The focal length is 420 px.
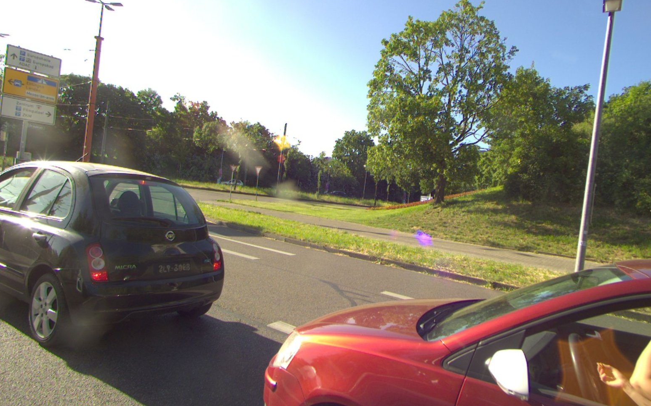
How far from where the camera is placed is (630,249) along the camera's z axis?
48.1 ft

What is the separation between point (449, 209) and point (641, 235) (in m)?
8.88

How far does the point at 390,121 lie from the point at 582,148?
9.55m

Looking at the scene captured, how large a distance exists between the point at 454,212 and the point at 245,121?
3063cm

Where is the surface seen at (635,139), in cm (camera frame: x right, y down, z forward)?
(1502, -294, 1975)

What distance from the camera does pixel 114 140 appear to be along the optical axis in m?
65.0

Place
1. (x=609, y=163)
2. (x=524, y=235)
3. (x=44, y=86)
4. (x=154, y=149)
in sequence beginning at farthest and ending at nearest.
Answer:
(x=154, y=149), (x=44, y=86), (x=609, y=163), (x=524, y=235)

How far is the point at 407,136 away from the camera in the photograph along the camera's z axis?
22239 millimetres

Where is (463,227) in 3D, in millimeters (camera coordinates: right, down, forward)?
(6542, 1111, 19546)

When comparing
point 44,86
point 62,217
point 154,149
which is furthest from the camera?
point 154,149

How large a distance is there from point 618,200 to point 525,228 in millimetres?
4119

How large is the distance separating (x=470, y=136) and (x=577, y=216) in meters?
8.33

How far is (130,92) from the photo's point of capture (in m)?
73.9

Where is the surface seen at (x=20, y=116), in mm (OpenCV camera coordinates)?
(-14591, -4013, 20235)

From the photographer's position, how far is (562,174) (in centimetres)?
1954

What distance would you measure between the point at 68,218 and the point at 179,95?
78.5 m

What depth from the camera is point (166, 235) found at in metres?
3.97

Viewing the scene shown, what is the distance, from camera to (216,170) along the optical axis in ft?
250

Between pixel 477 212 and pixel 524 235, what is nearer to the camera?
pixel 524 235

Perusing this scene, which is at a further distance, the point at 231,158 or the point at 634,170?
the point at 231,158

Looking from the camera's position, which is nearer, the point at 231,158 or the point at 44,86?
the point at 44,86

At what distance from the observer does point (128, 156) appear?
228ft

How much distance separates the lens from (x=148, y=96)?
73.2 m
